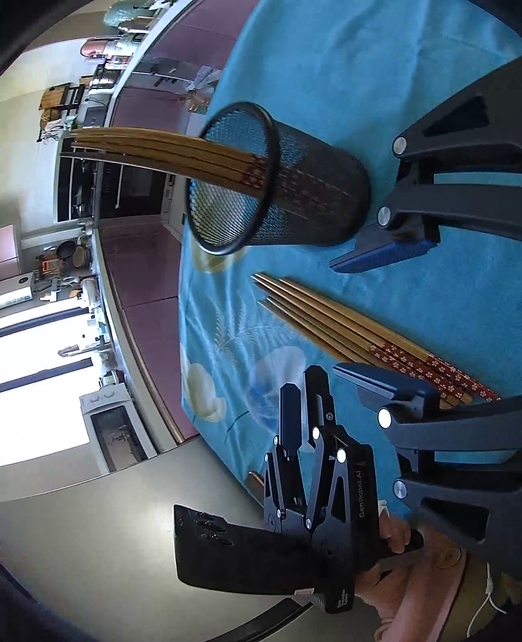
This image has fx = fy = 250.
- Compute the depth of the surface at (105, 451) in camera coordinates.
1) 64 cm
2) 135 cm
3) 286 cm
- 1)
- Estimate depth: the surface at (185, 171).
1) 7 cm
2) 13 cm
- 2)
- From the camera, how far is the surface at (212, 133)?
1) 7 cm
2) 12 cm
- 2)
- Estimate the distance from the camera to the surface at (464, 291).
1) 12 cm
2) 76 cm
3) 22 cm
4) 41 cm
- 1)
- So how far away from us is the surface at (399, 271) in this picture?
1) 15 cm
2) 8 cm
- 1)
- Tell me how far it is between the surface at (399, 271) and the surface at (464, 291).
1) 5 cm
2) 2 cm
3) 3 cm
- 1)
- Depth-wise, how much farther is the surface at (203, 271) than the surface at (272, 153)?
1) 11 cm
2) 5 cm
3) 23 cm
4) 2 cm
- 3)
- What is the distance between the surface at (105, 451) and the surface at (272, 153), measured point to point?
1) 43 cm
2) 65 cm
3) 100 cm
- 3)
